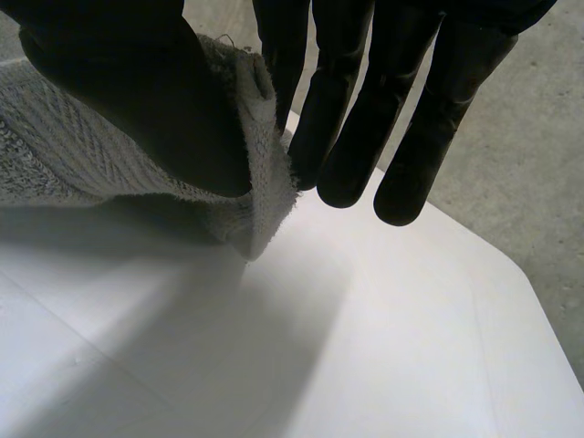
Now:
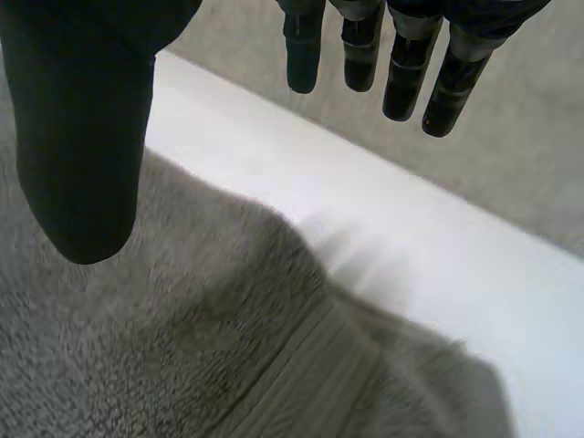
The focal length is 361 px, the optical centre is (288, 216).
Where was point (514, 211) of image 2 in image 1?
[385, 161]
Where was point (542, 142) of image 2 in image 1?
[408, 107]
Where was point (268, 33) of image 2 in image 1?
out of view
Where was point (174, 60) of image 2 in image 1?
out of view
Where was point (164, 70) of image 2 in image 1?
out of view
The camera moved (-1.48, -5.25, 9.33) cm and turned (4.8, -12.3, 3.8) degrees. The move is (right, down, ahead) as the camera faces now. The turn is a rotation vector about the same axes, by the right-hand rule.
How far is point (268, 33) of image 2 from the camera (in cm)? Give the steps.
Match in image 1: out of view, so can't triangulate
Depth ≈ 58.7 cm
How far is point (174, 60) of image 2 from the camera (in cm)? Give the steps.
Match in image 1: out of view, so can't triangulate
Depth ≈ 66.6 cm
